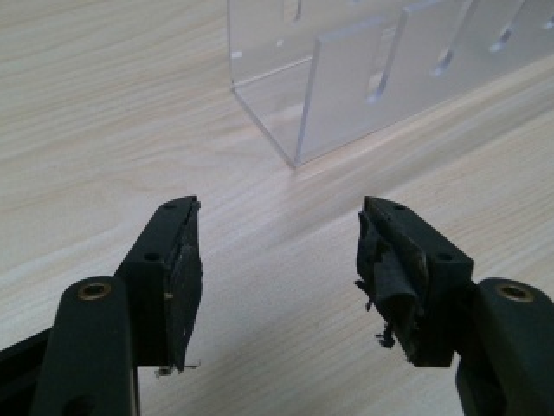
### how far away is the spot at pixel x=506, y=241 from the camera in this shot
17.3 cm.

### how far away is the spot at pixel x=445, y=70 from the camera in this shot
18.4 cm.

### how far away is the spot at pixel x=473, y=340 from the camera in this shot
7.2 cm.

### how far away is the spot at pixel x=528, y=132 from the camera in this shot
21.0 cm.

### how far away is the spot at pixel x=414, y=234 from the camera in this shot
8.4 cm.

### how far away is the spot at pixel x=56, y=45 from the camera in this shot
22.6 cm.

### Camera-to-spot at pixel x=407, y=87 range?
17.7 cm.

